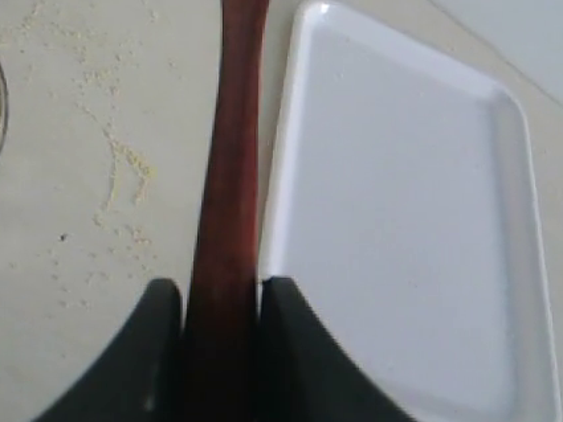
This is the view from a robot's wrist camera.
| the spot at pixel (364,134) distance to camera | 427 millimetres |
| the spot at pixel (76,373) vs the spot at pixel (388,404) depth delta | 196 millimetres |
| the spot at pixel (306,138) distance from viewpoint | 398 millimetres |
